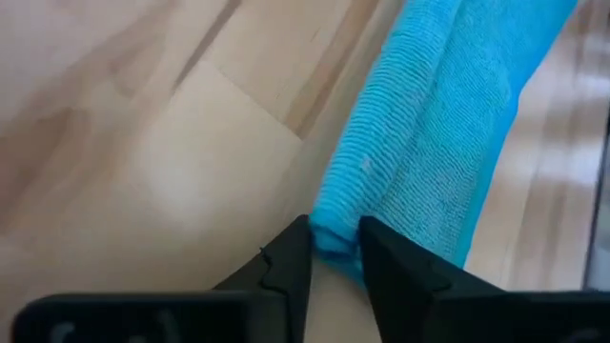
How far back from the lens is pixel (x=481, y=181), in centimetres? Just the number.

16.1

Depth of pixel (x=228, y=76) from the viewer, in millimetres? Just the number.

104

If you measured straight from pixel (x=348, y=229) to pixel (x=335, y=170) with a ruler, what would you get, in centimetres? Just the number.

2.0

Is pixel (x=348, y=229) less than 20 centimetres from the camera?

Yes

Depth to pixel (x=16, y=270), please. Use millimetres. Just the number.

73

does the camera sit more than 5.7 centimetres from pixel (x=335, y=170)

Yes

